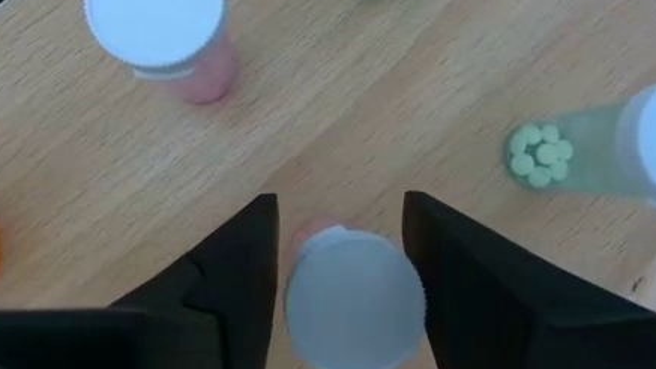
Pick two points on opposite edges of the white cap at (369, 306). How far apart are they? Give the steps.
Real size ≈ 2.6 cm
Opposite edges: (286, 290), (424, 317)
Size in pixels = sqrt((424 - 286)^2 + (317 - 290)^2) = 141 px
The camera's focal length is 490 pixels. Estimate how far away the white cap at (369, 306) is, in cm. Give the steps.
Distance = focal length * real size / size in pixels = 490 * 2.6 / 141 = 9.0 cm
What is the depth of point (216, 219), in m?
0.147
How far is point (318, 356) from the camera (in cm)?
8.7
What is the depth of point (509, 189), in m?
0.153
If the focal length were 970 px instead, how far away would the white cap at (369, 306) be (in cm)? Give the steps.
Distance = focal length * real size / size in pixels = 970 * 2.6 / 141 = 17.9 cm
